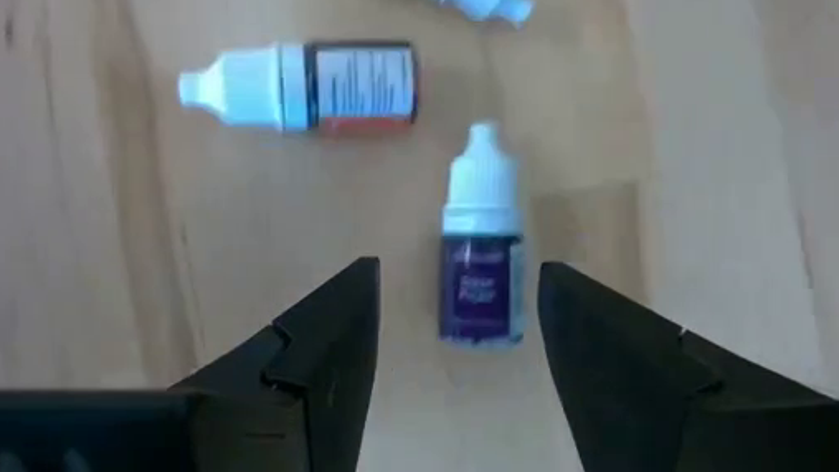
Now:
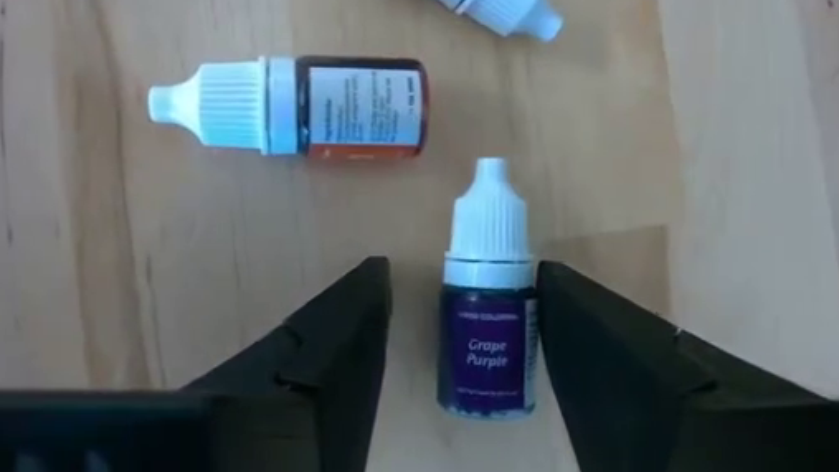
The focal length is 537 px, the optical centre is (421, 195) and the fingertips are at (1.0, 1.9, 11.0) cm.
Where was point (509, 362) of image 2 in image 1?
[496, 296]
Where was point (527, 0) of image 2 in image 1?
out of view
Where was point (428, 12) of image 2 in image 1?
[414, 0]
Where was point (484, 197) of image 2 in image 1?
[478, 157]
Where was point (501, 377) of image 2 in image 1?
[489, 308]
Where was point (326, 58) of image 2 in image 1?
[328, 42]
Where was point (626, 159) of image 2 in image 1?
[597, 123]
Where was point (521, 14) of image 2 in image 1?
[494, 0]
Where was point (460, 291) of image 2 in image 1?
[455, 238]
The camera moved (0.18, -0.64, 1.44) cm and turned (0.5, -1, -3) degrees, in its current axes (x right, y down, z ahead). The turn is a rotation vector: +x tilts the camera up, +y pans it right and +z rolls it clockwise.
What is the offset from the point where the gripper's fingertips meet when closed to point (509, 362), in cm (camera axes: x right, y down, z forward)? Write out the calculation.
Same point in image 1: (496, 296)
Lens distortion: small
With the camera's turn undone = (496, 296) rotated by (-0.5, 1, 3) degrees = (500, 305)
Parallax in y = 305 - 362 = -57 px
Pixels from centre = 305 - 195 = 110 px
Depth = (focal length * move down - pixels from centre * move ahead) / parallax = (537 * (-0.64) - 110 * 1.44) / (-57) = (-343.68 - 158.4) / (-57) = -502.08 / (-57) = 8.8 cm
Right of the camera = (x - centre x) * depth / focal length = (509 - 421) * 8.8 / 537 = 1.4 cm
Down from the camera = (y - centre y) * depth / focal length = (362 - 195) * 8.8 / 537 = 2.7 cm
From the fingertips = (right, down, depth) - fingertips = (1.4, 2.7, 8.8) - (1.0, 1.9, 11.0) = (0.4, 0.8, -2.2) cm
Is that point where the fingertips would close? yes
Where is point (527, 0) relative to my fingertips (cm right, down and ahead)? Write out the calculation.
Same point in image 1: out of view, so can't triangulate
Depth by eye ≈ 10.3 cm
Right of the camera = (x - centre x) * depth / focal length = (527 - 421) * 10.3 / 537 = 2.0 cm
Down from the camera = (y - centre y) * depth / focal length = (0 - 195) * 10.3 / 537 = -3.7 cm
From the fingertips = (right, down, depth) - fingertips = (2.0, -3.7, 10.3) - (1.0, 1.9, 11.0) = (1.0, -5.6, -0.7) cm
Is that point where the fingertips would close? no
